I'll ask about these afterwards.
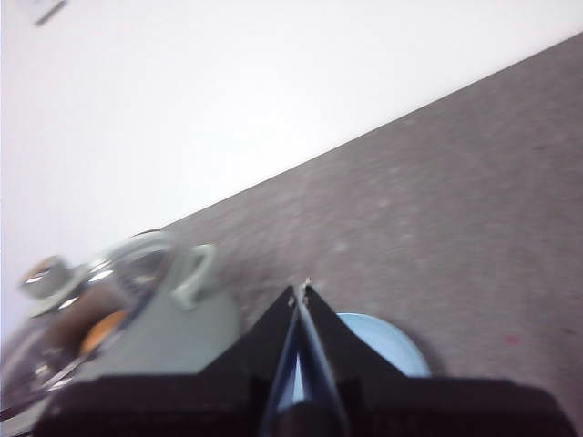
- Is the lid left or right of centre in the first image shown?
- Left
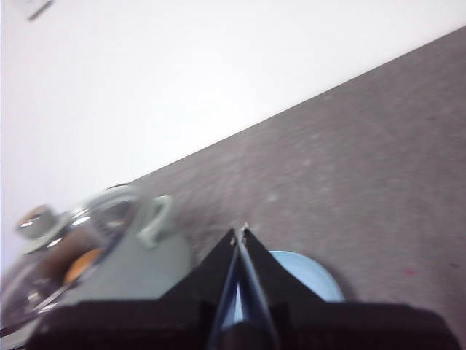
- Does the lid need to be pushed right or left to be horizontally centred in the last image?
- Right
